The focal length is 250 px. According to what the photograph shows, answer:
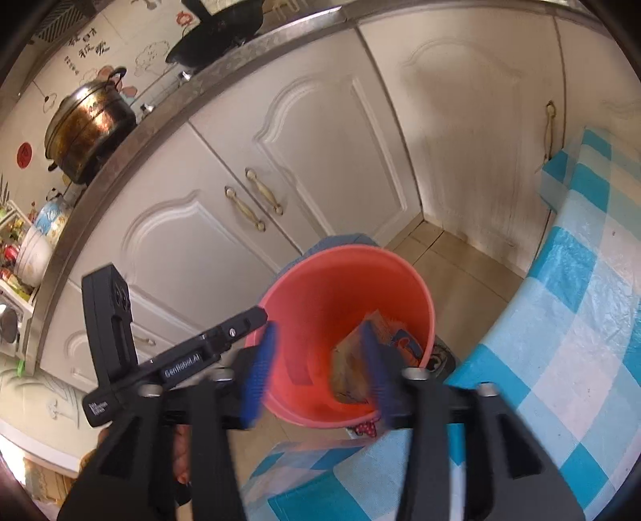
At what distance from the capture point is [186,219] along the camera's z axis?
0.420m

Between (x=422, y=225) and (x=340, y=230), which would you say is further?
(x=422, y=225)

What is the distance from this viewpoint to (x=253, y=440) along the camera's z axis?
69.1 centimetres

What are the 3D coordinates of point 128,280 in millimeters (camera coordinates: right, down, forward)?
(-406, 32, 402)

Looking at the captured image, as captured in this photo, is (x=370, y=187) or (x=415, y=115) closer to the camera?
(x=415, y=115)

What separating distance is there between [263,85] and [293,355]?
0.468 meters

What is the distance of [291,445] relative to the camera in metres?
0.255

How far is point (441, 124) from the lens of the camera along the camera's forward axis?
1.438 feet

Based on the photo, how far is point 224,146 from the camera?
38.8cm

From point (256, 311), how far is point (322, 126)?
427 millimetres

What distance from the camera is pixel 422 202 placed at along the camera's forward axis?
0.762 m

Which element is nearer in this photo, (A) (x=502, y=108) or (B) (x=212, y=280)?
(A) (x=502, y=108)

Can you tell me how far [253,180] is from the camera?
1.465ft

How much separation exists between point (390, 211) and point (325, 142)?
31.9 centimetres

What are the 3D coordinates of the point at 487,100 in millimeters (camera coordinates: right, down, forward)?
(294, -293, 291)

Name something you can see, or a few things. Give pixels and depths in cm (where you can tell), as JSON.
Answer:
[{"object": "brown slab", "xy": [349, 369]}, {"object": "pink bucket", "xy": [353, 281], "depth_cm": 34.4}]

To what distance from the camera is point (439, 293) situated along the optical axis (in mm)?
718

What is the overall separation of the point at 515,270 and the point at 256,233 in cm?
72.6
